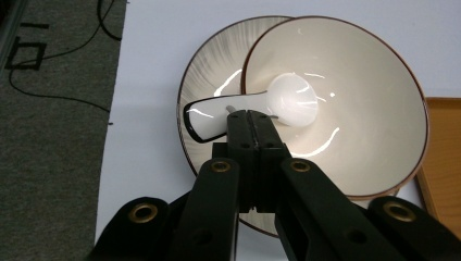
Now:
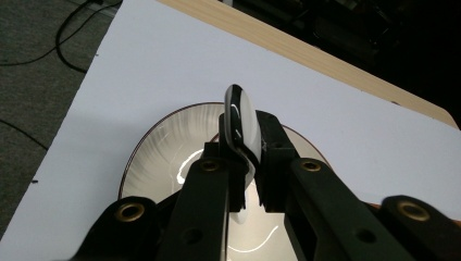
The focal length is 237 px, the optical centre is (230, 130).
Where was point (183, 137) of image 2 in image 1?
[226, 61]
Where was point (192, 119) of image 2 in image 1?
[232, 40]
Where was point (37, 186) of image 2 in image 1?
[113, 126]
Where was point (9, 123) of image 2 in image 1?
[87, 101]
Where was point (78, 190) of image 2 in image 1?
[145, 125]
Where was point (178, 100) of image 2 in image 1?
[214, 28]
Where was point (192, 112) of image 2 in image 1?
[230, 33]
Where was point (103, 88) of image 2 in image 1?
[142, 32]
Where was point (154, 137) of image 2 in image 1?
[198, 64]
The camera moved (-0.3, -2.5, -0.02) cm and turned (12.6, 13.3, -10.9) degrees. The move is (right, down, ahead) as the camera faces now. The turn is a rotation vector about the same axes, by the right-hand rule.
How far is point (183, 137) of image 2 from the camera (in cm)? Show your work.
Match in image 1: (226, 61)
Lens distortion: small
Corrected for the turn = (226, 61) rotated by (-12.6, -13.3, 10.9) degrees = (179, 109)
Parallax in y = 109 - 137 = -28 px
Pixels from centre = 109 - 130 = -21 px
Depth = (focal length · move down - pixels from centre · move ahead) / parallax = (237 · (-2.5) - (-21) · (-0.02)) / (-28) = (-592.5 - 0.42) / (-28) = -592.92 / (-28) = 21.2 cm
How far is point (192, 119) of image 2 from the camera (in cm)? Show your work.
Match in image 1: (232, 40)
Lens distortion: small
Corrected for the turn = (232, 40) rotated by (-12.6, -13.3, 10.9) degrees = (189, 92)
Parallax in y = 92 - 119 = -27 px
Pixels from centre = 92 - 130 = -38 px
Depth = (focal length · move down - pixels from centre · move ahead) / parallax = (237 · (-2.5) - (-38) · (-0.02)) / (-27) = (-592.5 - 0.76) / (-27) = -593.26 / (-27) = 22.0 cm
